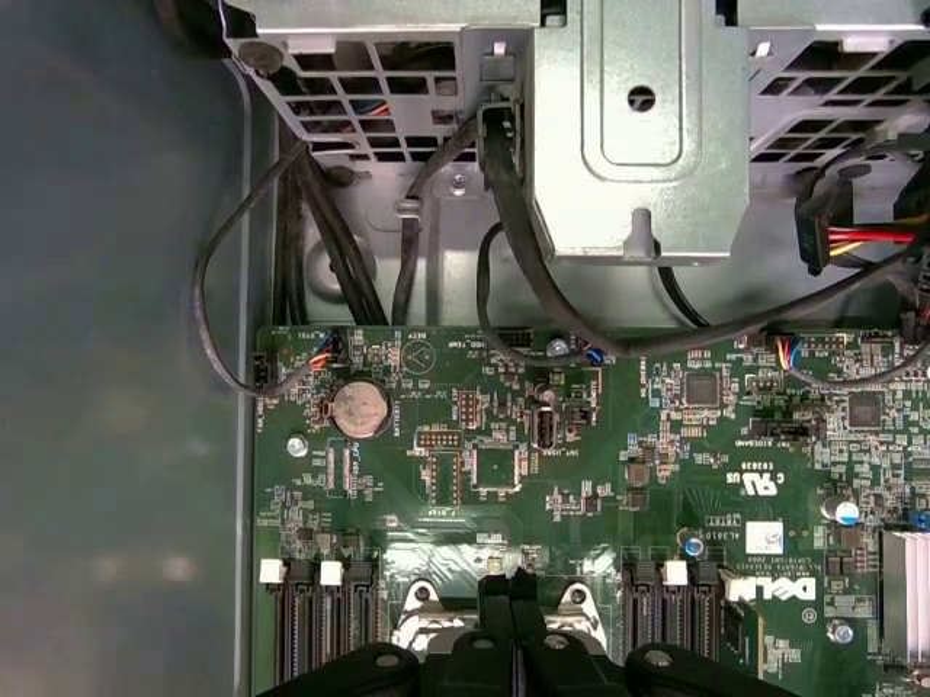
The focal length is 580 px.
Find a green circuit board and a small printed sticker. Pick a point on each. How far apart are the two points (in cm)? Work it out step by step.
Green circuit board: at (570, 475), depth ≈ 20.7 cm
Small printed sticker: at (763, 533), depth ≈ 20.4 cm
Difference in the image plane ≈ 7.2 cm
Depth difference = 20.7 - 20.4 = 0.3 cm
Total distance = sqrt(difference in the image plane^2 + depth difference^2) = sqrt(7.2^2 + 0.3^2) = 7.2 cm
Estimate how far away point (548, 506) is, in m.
0.207
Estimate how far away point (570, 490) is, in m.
0.207
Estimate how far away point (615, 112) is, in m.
0.128
